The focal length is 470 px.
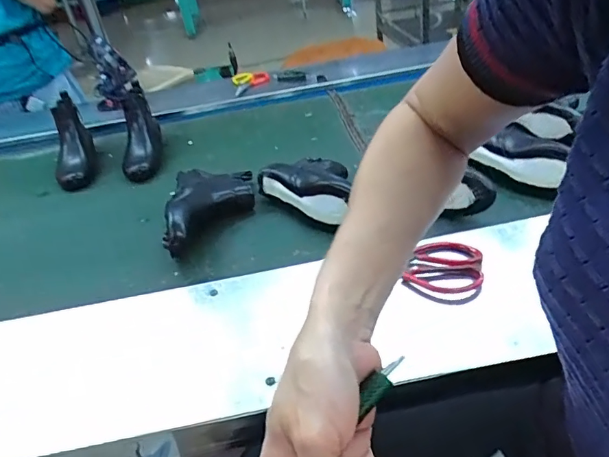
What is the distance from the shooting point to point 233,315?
72.3 centimetres

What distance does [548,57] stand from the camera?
0.819ft

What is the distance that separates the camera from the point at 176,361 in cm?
72.5

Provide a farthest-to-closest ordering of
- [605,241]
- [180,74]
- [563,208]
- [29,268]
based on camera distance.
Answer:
[180,74], [29,268], [563,208], [605,241]

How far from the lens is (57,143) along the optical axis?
1.232m

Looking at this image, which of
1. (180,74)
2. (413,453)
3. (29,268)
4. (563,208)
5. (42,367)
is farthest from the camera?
(180,74)

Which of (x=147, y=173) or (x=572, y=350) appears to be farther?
(x=147, y=173)

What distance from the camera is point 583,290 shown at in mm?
215

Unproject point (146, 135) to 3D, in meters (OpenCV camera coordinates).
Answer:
(-0.384, -0.226, 1.143)

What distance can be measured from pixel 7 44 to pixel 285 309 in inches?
52.36

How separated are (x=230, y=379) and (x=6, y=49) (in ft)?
4.335

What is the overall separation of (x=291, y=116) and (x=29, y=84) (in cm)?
90.3

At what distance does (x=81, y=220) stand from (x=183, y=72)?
1180 millimetres

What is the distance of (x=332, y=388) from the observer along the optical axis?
0.246 metres

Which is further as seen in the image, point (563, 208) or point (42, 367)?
point (42, 367)

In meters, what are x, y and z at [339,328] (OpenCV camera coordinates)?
(0.020, 0.058, 0.272)

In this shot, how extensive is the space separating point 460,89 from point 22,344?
0.648m

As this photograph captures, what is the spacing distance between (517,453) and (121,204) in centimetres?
86.8

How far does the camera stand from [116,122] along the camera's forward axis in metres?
1.310

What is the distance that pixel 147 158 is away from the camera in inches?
42.81

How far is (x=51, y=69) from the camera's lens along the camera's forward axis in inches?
59.58

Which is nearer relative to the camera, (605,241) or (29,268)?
(605,241)

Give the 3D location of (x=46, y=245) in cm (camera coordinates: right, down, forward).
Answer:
(-55.9, 3.6, 102.1)
